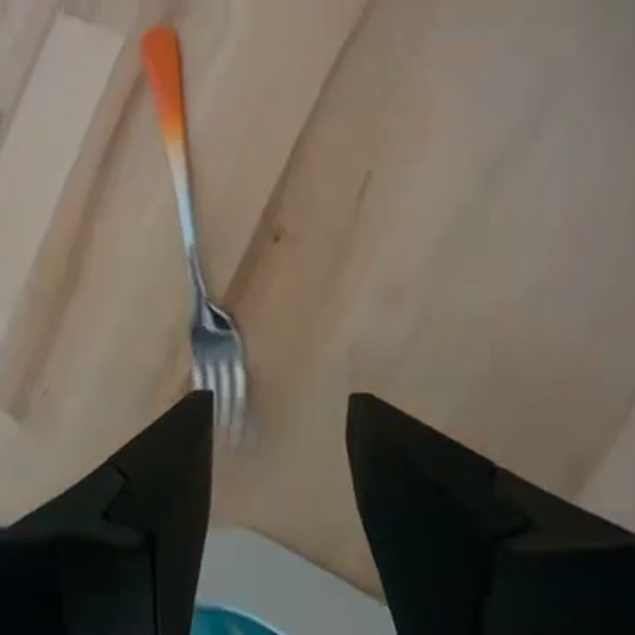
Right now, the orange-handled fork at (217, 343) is 11.7 cm from the gripper tips.
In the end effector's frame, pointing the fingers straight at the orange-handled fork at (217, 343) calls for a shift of 1.9 cm left and 2.8 cm down.
